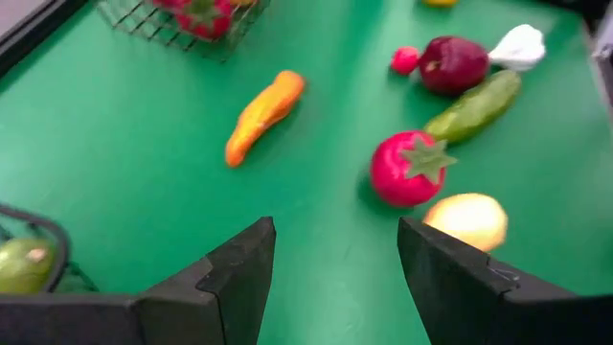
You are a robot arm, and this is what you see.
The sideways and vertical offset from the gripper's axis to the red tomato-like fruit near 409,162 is 7.5 centimetres to the right and 2.5 centimetres down.
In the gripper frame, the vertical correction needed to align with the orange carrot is 1.1 centimetres up.
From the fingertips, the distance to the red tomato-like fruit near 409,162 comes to 17.7 centimetres.
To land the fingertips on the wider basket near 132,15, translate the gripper 24.5 centimetres to the left, 11.5 centimetres up and 35.7 centimetres forward.
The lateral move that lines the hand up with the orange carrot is 5.1 centimetres to the left.
